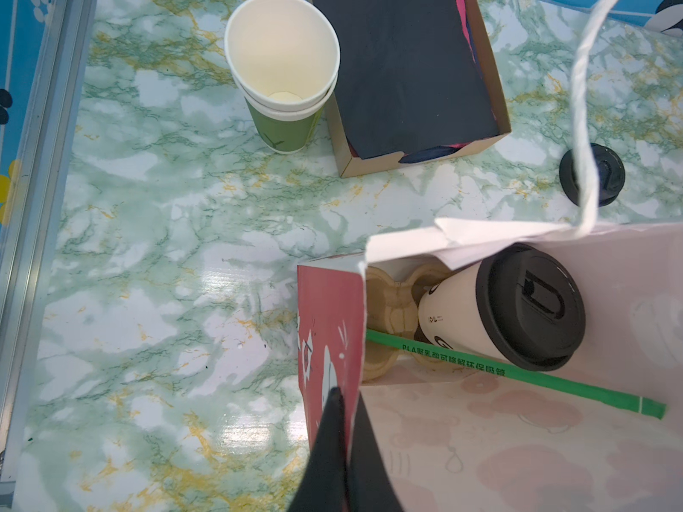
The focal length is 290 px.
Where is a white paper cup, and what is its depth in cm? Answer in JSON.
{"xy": [280, 41], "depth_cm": 25.2}
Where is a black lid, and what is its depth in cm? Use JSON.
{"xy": [528, 297], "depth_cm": 19.8}
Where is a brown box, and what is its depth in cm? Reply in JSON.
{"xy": [351, 166], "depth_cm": 32.1}
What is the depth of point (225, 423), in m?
0.297
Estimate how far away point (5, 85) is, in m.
0.293
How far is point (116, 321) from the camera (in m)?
0.288
